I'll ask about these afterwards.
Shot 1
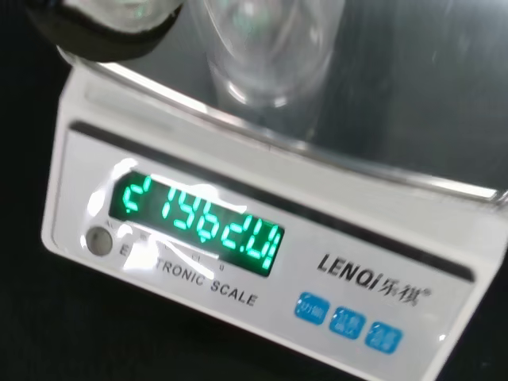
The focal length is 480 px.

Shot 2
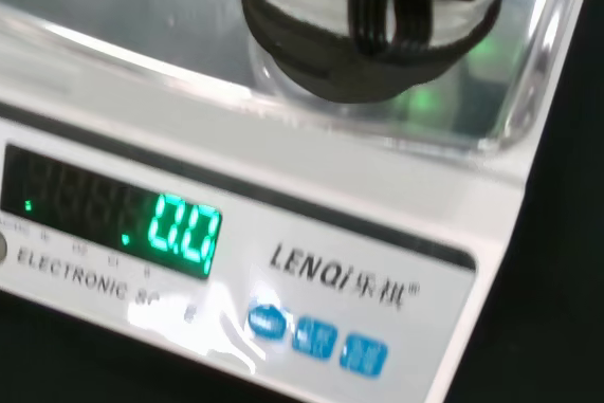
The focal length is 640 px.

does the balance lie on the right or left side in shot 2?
left
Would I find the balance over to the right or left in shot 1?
right
